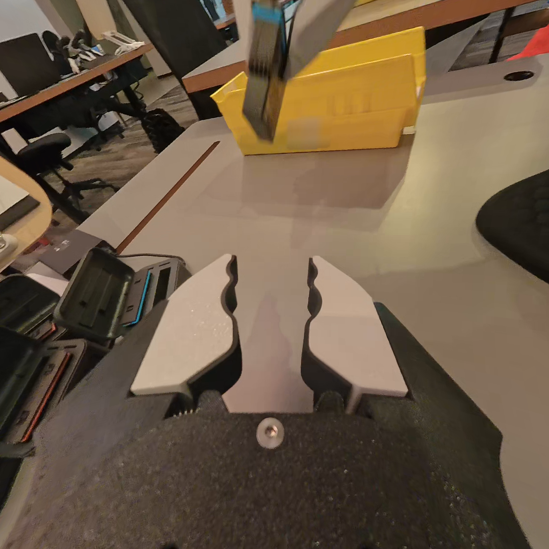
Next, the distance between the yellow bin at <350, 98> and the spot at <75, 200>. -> 105.2 inches
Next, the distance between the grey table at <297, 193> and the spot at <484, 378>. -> 10.7 inches
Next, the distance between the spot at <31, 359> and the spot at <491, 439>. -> 12.8 inches
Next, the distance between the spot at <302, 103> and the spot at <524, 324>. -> 13.5 inches
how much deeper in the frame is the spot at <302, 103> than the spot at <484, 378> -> 6.8 inches
